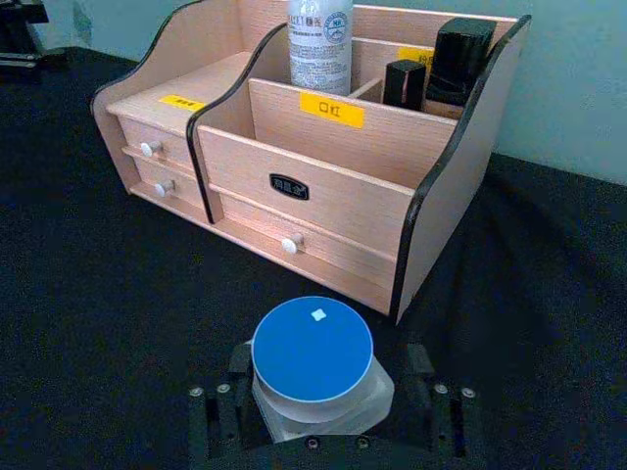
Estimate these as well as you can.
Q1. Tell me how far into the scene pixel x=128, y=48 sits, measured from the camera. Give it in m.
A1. 0.687 m.

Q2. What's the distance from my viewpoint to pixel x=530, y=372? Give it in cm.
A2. 21.2 cm.

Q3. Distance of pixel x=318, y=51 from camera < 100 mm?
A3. Nope.

